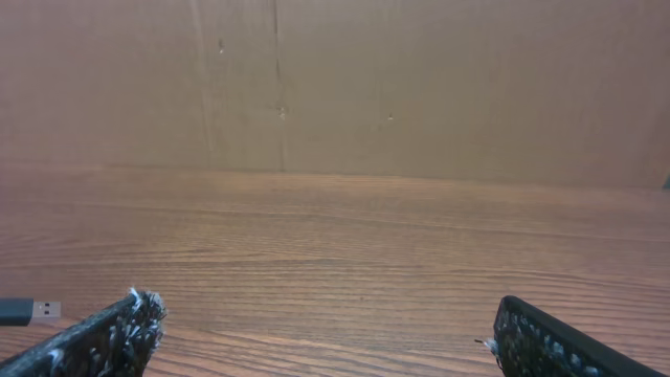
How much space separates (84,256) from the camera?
419mm

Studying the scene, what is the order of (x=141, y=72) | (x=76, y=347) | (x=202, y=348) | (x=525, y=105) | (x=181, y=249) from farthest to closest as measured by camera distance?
(x=141, y=72), (x=525, y=105), (x=181, y=249), (x=202, y=348), (x=76, y=347)

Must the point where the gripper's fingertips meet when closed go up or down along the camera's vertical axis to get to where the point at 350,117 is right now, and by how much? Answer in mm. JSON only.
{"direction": "up", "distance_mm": 156}

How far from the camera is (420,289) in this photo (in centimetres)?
36.2

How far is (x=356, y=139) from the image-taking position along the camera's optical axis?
24.09 inches

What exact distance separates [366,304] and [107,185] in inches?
20.62

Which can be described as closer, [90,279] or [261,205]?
[90,279]

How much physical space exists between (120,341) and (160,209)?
49.8 cm

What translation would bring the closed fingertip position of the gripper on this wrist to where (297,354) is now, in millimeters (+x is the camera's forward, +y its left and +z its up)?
(197, 29, -110)

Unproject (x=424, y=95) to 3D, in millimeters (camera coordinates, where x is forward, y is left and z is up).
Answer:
(566, -155, 152)

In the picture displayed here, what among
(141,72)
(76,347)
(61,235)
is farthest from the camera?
(141,72)

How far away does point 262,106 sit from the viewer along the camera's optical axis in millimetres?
609

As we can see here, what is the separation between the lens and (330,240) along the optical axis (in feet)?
1.465

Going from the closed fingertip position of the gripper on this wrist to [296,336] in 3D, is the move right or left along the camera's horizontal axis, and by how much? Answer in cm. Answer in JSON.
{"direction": "left", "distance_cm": 3.2}

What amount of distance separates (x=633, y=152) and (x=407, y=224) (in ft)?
1.375

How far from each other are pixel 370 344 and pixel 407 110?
40.0cm

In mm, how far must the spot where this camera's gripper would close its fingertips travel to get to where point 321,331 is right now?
240

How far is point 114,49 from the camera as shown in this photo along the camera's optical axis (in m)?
0.600

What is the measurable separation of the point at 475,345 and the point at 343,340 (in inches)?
4.58

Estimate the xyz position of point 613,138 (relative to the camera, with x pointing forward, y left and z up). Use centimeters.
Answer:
(55.5, -46.6, 7.9)

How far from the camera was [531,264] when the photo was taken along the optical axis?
39.6 centimetres

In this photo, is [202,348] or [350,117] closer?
[202,348]

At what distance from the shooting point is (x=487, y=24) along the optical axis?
0.511 meters

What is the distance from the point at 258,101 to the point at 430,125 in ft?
1.005

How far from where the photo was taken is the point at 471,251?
0.420 metres

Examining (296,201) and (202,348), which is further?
(296,201)

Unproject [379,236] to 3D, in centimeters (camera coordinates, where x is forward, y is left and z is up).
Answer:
(45.3, -6.3, -6.6)
